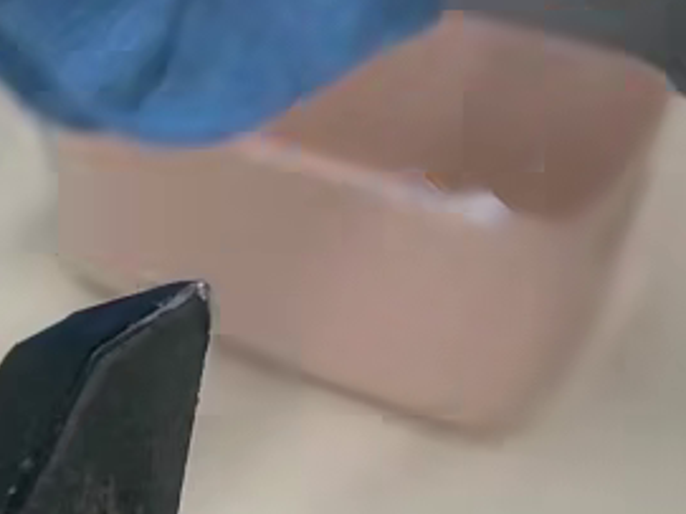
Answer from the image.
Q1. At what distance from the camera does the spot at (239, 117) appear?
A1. I'd say 8.2 in.

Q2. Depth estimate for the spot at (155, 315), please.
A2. Maybe 3.4 in.

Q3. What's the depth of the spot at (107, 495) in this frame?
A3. Its depth is about 3.0 in.

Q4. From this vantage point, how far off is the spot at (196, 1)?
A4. It's roughly 8.1 in from the lens.

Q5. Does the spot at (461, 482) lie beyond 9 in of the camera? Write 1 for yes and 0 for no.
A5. 1

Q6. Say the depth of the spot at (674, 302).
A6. 16.7 in, roughly.

